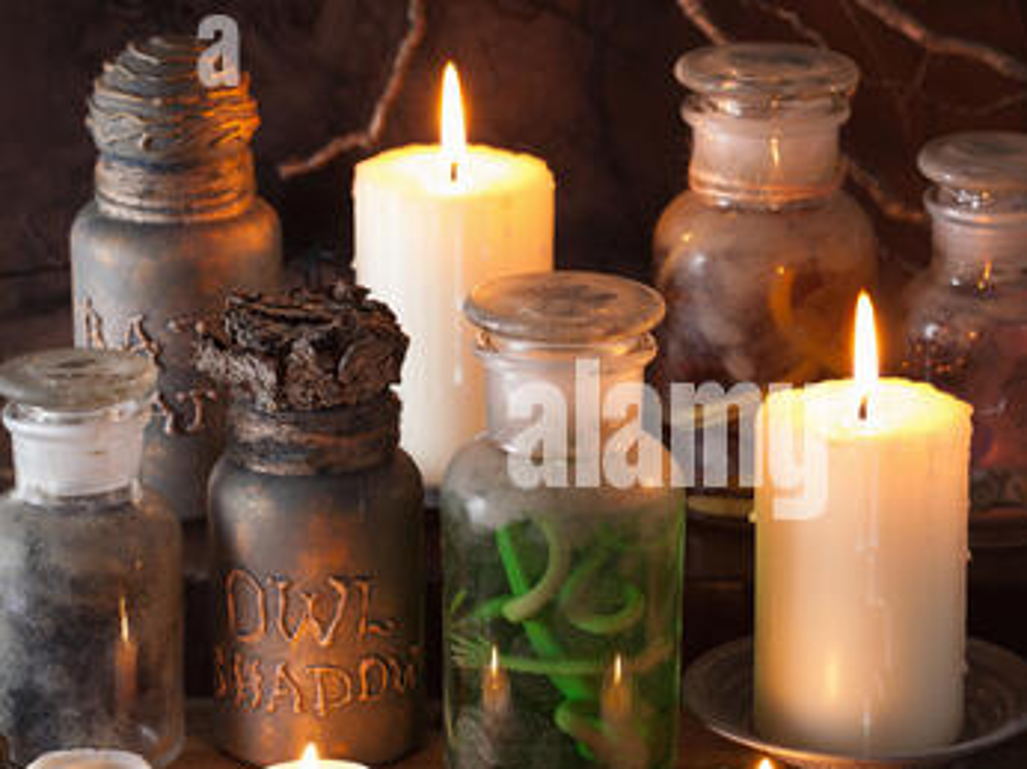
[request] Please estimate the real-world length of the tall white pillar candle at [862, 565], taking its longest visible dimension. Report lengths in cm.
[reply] 14
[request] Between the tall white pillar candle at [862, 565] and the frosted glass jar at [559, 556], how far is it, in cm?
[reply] 9
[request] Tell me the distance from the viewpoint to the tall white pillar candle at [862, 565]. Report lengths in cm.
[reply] 122
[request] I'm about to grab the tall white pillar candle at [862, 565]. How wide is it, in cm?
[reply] 6
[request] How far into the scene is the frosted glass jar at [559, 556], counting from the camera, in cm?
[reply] 120
